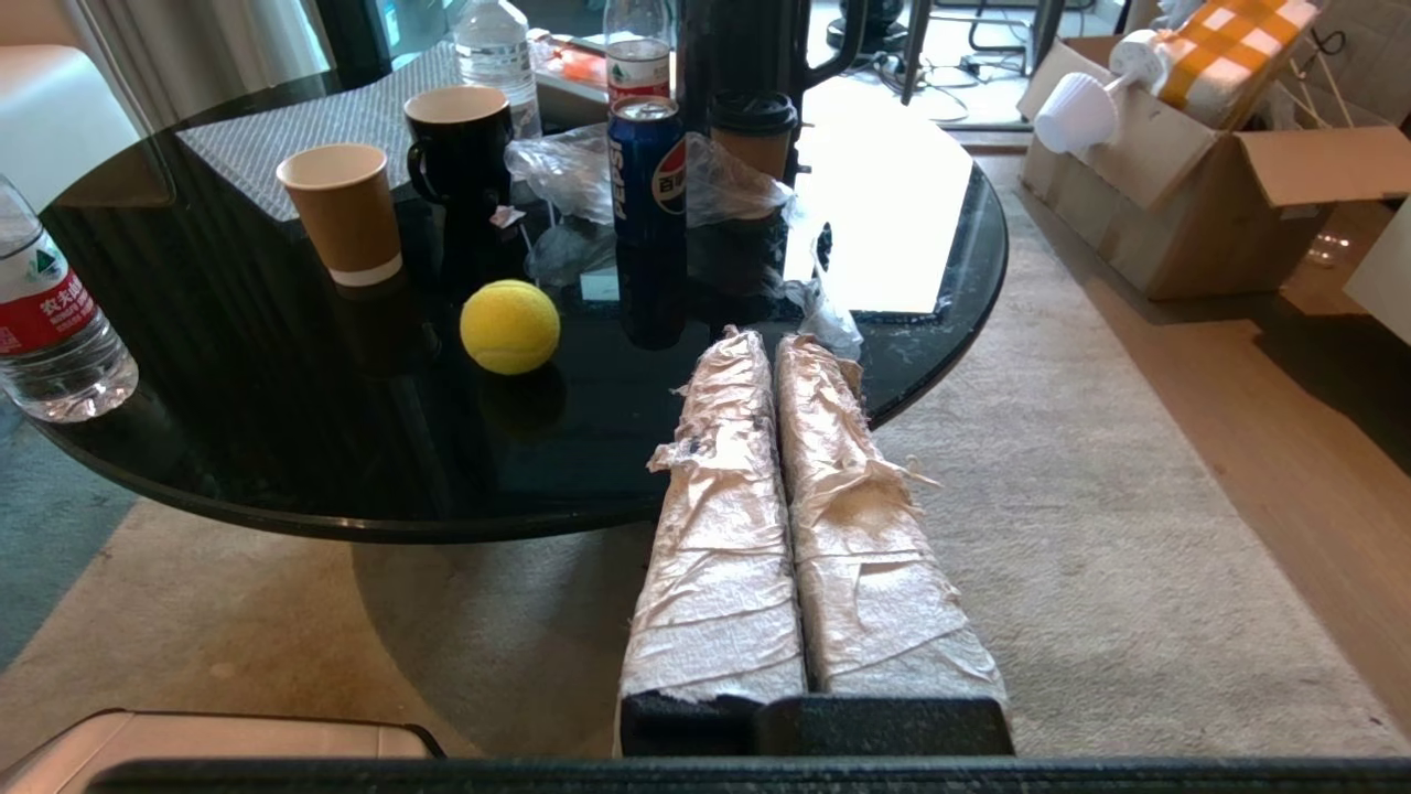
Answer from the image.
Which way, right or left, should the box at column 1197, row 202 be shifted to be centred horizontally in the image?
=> Left
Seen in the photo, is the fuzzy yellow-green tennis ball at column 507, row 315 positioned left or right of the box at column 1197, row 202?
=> Left
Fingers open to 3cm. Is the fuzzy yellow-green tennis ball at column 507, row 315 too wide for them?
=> Yes
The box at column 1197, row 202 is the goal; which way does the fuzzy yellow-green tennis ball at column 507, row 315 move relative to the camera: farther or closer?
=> Farther
